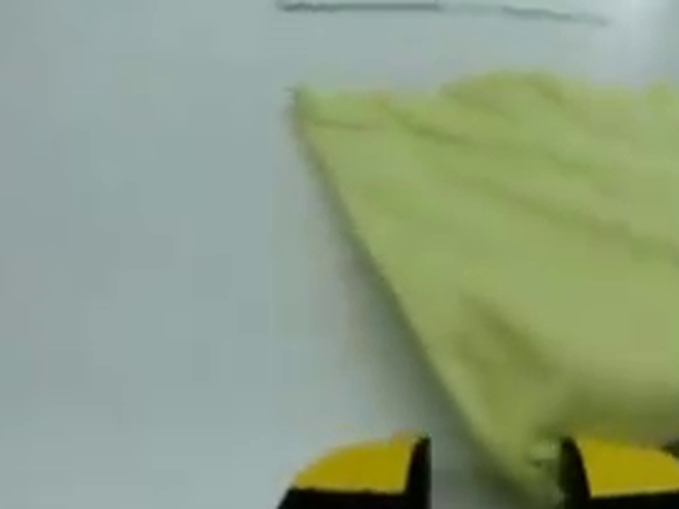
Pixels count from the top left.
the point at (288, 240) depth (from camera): 0.19 m
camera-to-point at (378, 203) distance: 0.19 m
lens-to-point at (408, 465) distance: 0.10 m
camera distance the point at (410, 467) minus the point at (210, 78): -0.17 m
